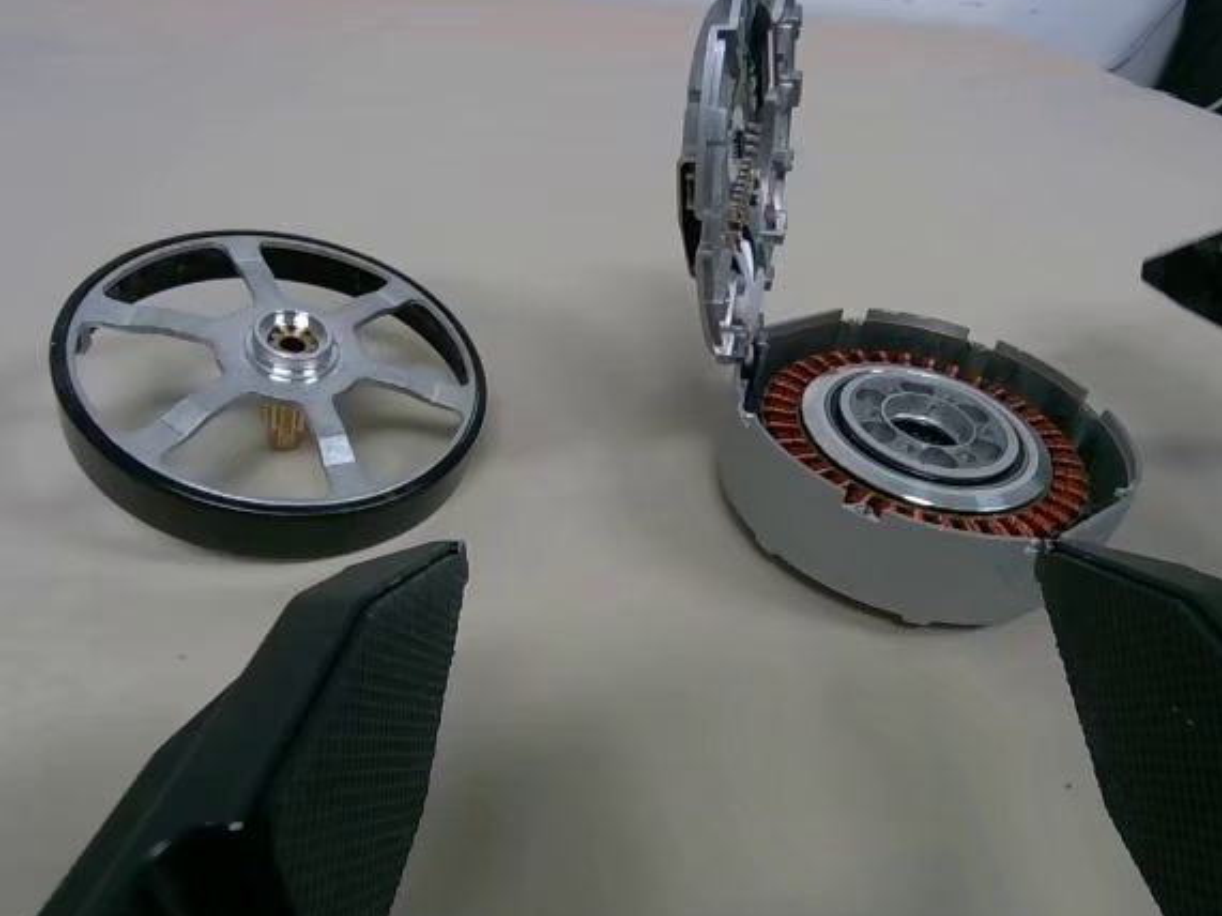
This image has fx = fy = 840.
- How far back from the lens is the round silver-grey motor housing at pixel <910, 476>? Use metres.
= 0.180
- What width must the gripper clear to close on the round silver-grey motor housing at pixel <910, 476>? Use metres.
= 0.084
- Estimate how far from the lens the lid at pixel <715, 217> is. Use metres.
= 0.145
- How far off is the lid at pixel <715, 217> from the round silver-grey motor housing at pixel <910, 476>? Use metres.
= 0.070
